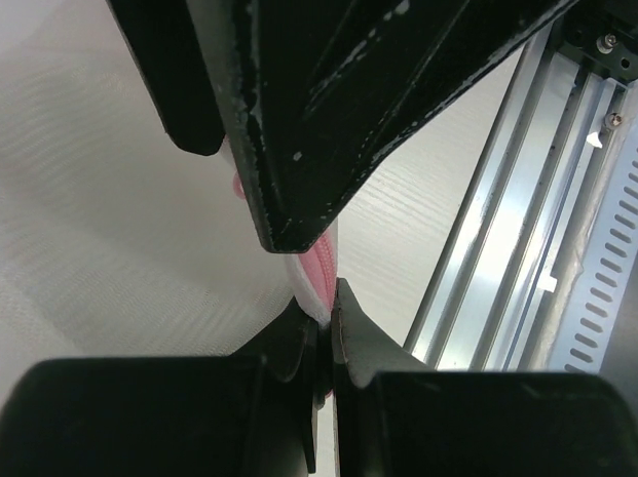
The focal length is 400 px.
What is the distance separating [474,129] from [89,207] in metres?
0.237

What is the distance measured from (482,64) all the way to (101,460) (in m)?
0.073

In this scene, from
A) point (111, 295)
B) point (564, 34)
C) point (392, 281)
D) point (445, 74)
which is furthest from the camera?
point (564, 34)

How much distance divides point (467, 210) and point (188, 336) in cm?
18.6

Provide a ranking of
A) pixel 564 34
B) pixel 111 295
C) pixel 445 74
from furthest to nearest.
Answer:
pixel 564 34 → pixel 111 295 → pixel 445 74

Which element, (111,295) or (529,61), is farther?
(529,61)

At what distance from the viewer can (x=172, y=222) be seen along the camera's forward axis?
221 mm

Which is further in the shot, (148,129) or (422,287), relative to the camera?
(422,287)

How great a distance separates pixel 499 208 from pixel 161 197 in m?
0.209

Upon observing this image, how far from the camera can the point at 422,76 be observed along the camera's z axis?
6.7cm

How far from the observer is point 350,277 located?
9.41 inches

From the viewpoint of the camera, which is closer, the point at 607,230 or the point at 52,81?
the point at 52,81

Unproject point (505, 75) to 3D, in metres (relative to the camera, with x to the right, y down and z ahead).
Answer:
(0.128, -0.112, 0.271)

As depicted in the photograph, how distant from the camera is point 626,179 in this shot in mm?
278

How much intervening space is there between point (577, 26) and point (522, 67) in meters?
0.048

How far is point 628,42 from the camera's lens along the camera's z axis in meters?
0.279

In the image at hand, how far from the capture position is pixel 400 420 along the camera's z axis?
0.101 ft

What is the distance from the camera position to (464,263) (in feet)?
0.830

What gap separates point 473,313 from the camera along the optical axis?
0.823 feet

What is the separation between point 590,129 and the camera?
0.278 m

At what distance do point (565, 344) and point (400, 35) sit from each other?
0.271 metres

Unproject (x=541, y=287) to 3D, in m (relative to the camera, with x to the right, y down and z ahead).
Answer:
(0.146, 0.032, 0.260)

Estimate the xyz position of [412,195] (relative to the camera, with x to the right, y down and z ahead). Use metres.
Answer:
(0.058, -0.027, 0.250)
